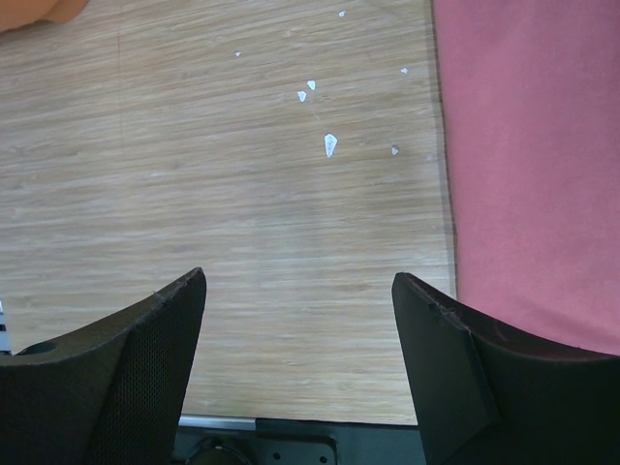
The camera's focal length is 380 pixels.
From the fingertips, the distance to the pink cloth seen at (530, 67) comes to 0.210 metres.
